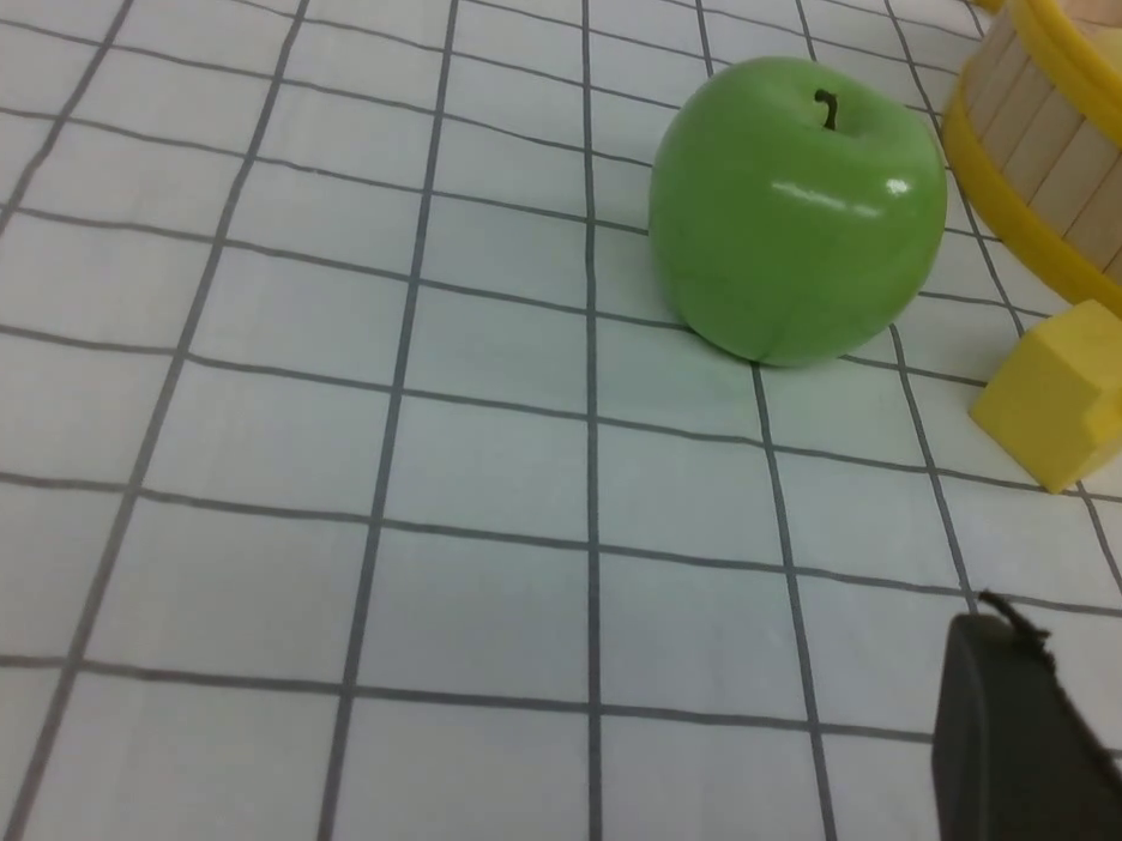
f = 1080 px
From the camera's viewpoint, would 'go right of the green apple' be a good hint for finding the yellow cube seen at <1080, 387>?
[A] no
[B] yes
[B] yes
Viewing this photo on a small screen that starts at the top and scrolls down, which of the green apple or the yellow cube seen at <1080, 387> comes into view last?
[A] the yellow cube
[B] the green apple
[A] the yellow cube
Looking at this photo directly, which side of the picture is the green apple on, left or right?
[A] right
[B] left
[A] right
